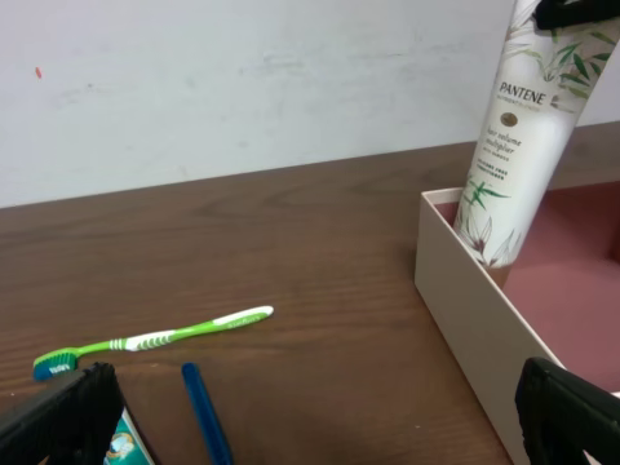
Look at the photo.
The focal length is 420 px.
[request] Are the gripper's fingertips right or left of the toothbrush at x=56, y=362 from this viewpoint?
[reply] right
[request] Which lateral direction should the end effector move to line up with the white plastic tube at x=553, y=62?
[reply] right
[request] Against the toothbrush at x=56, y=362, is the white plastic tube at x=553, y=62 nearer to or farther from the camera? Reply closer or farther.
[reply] closer
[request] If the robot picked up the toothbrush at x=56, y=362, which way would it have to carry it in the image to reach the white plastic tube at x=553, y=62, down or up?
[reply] up
